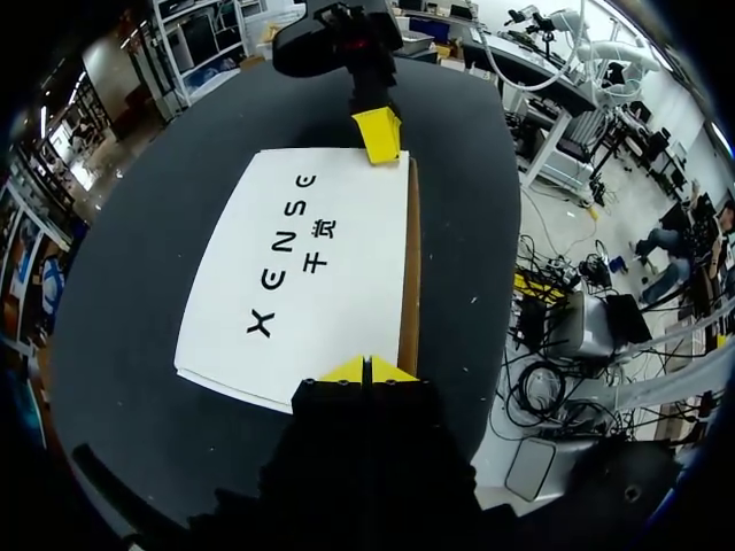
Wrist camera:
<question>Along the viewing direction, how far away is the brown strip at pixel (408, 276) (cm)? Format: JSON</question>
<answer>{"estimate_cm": 13.9}</answer>
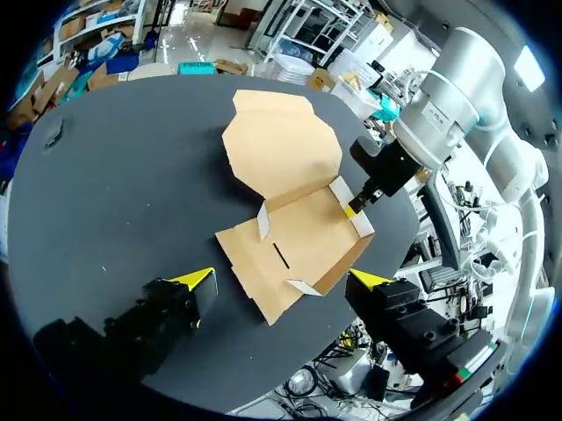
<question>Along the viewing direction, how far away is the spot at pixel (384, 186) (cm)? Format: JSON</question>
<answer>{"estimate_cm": 25.8}</answer>
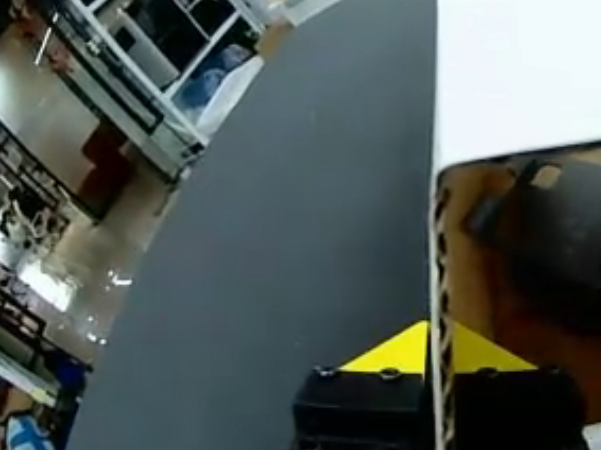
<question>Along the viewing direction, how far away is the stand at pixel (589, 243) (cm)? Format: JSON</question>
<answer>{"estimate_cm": 14.5}</answer>
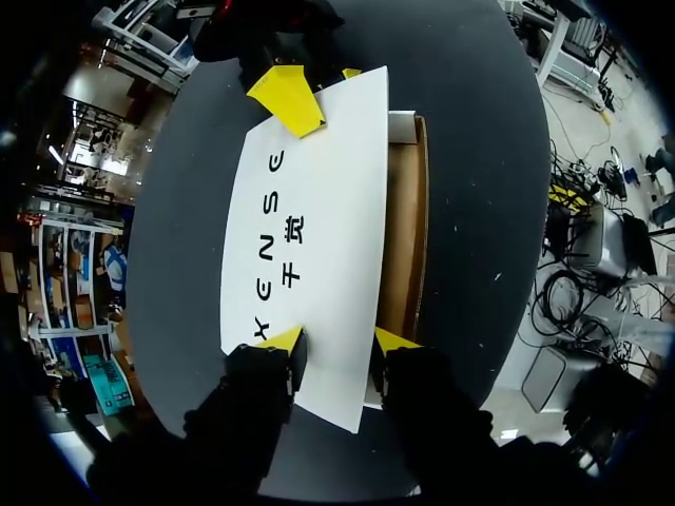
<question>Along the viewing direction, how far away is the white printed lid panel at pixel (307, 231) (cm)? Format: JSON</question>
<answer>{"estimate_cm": 11.3}</answer>
